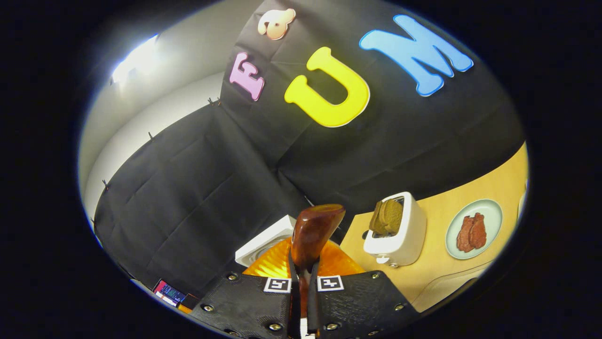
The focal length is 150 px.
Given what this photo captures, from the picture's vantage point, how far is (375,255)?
0.298 m

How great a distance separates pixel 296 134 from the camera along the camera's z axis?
0.690 m

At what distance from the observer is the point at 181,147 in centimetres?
85.7

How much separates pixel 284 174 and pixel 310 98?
20.96 inches

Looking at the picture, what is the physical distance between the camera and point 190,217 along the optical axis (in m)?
0.776

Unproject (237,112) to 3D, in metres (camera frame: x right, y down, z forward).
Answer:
(-0.401, -0.421, 0.819)

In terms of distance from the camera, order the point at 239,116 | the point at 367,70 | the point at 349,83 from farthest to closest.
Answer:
the point at 239,116
the point at 349,83
the point at 367,70

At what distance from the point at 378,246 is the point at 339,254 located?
0.293 metres

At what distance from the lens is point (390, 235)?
0.300 metres

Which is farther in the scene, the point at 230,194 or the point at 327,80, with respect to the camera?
the point at 230,194

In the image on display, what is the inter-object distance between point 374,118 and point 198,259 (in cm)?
134.1

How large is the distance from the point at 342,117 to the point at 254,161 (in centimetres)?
58.1

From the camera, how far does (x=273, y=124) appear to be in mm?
735

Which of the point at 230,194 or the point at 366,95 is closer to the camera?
the point at 366,95

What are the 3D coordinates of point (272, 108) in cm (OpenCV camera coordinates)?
(-14.0, -35.0, 66.7)

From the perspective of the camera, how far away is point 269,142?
82.5 cm

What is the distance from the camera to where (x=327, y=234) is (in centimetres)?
8.8
